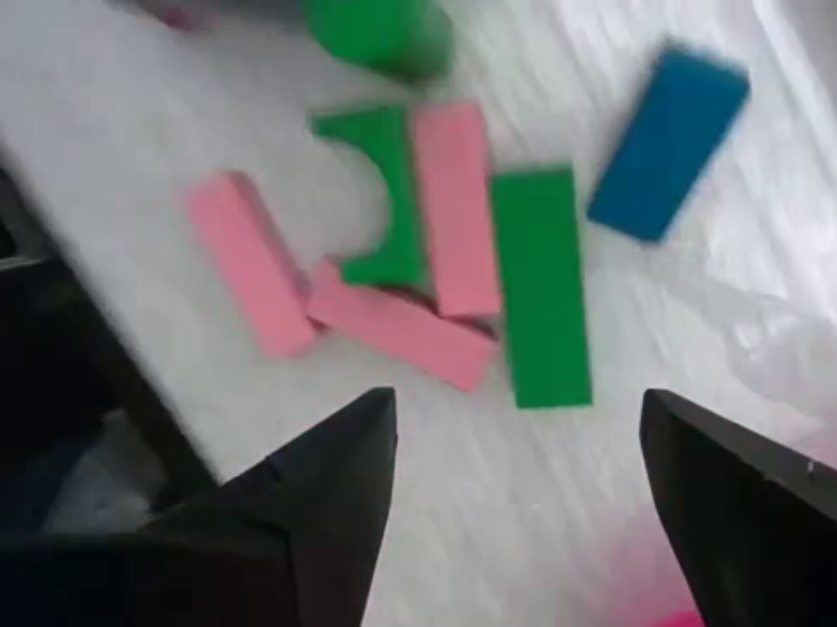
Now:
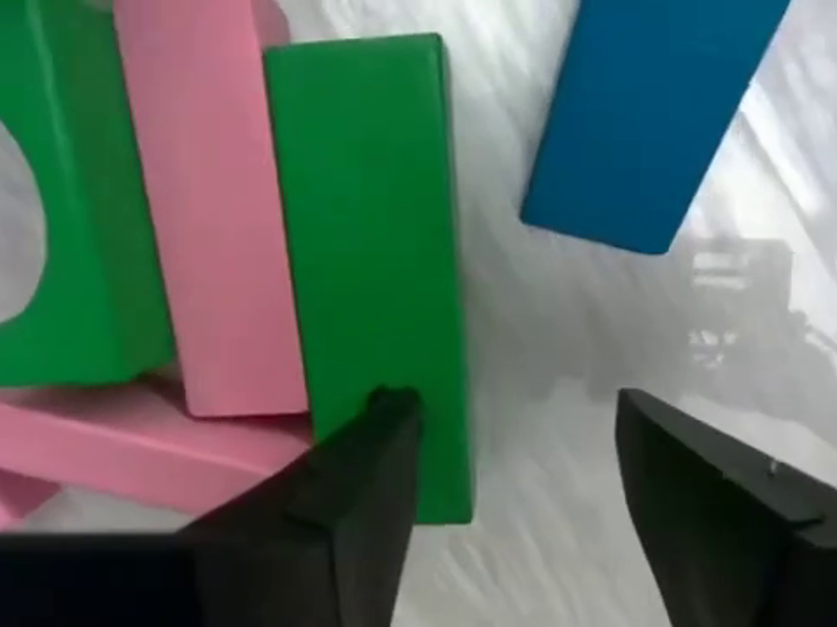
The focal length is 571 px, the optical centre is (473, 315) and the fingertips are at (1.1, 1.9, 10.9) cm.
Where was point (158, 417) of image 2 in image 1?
[418, 313]
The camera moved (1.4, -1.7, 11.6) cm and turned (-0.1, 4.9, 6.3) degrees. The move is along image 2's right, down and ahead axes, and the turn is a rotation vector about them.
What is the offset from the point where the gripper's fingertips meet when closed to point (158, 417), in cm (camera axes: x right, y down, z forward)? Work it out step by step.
Match in image 1: (418, 313)
Lens distortion: small
Without the rotation = (418, 313) rotated by (0.1, -4.9, -6.3) degrees = (368, 321)
Disparity in x = 368 - 158 = 210 px
Pixels from centre = 368 - 473 = -105 px
Depth = (focal length * move right - pixels from centre * move ahead) / disparity = (571 * 1.4 - (-105) * 11.6) / 210 = (799.4 - (-1218)) / 210 = 2017.4 / 210 = 9.6 cm
Right of the camera = (x - centre x) * depth / focal length = (158 - 473) * 9.6 / 571 = -5.3 cm
Down from the camera = (y - centre y) * depth / focal length = (417 - 315) * 9.6 / 571 = 1.7 cm
From the fingertips = (right, down, depth) - fingertips = (-5.3, 1.7, 9.6) - (1.1, 1.9, 10.9) = (-6.4, -0.2, -1.3) cm
Between the fingers? no
